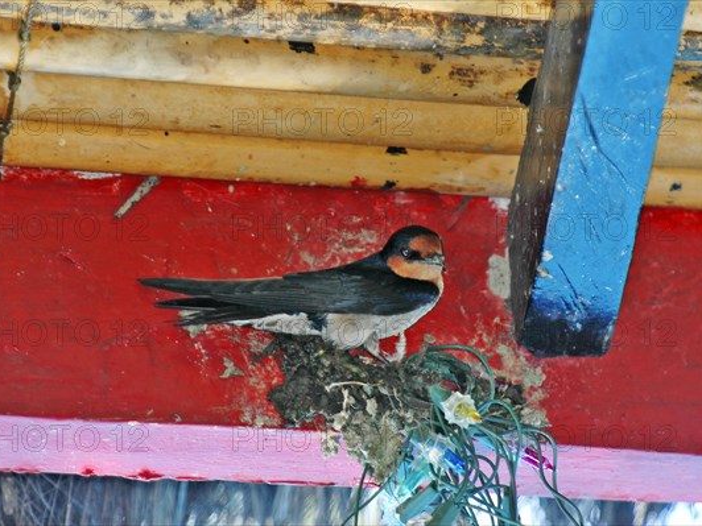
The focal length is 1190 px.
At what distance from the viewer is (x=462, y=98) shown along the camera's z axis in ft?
9.68

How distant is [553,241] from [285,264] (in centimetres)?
79

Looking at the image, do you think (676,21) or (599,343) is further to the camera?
(599,343)

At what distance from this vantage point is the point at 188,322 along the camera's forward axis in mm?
2881

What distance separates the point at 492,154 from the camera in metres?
3.10

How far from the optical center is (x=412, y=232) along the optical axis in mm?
3036

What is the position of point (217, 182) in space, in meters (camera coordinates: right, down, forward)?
(-0.36, -0.21, 3.17)

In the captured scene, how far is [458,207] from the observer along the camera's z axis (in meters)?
3.23

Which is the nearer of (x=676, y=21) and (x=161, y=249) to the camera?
(x=676, y=21)

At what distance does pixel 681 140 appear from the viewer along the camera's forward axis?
120 inches

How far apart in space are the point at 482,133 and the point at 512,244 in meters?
0.30

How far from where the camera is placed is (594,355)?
2.81 m

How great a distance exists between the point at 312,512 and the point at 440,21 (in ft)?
4.27

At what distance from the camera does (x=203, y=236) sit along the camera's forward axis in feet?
10.1

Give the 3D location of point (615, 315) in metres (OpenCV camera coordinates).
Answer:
(0.60, 0.12, 2.68)

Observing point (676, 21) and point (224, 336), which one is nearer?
point (676, 21)

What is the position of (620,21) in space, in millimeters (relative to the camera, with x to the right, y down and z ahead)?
(516, -462, 2273)

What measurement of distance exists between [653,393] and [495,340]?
43 centimetres

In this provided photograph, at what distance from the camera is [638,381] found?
10.1 feet

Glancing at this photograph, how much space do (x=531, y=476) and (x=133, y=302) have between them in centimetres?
107

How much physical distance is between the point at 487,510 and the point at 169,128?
1.29 meters
